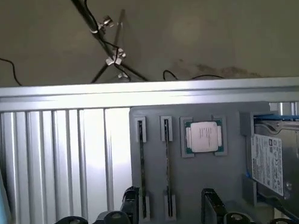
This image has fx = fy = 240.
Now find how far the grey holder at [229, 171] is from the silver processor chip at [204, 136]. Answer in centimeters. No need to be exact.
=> 7
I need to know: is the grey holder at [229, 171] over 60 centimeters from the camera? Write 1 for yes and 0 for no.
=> 0
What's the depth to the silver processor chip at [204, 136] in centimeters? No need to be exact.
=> 33
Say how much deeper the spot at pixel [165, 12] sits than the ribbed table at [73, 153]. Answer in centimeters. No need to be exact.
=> 85
